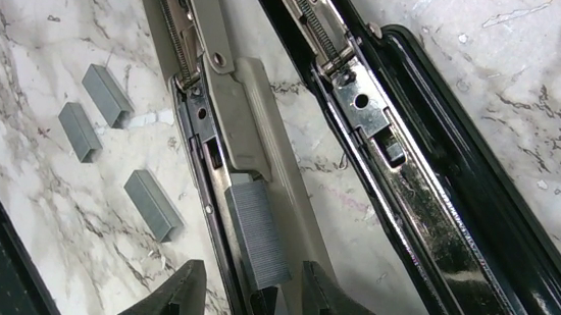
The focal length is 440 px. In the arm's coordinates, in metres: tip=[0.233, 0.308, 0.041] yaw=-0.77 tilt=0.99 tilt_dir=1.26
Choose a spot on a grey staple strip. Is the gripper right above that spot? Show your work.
Grey staple strip: at (266, 267)
Going straight down, the gripper lands at: (255, 269)
Error right in the picture ≈ 0.009 m
Error up in the picture ≈ 0.002 m
Picture right, in the arm's axes = (cos(yaw), sin(yaw)) = (cos(-0.77), sin(-0.77)) = (0.718, -0.696)
Picture up, in the arm's axes = (-sin(yaw), cos(yaw)) = (0.696, 0.718)
Move = error right · picture right + error up · picture up = 0.009 · (0.718, -0.696) + 0.002 · (0.696, 0.718) = (0.008, -0.005) m
New position = tip + move = (0.233, 0.308) + (0.008, -0.005) = (0.241, 0.303) m
Length of the move = √(0.008² + (-0.005)²) = 0.009 m
Lined up (within 0.02 m)? 0.009 < 0.02, so yes
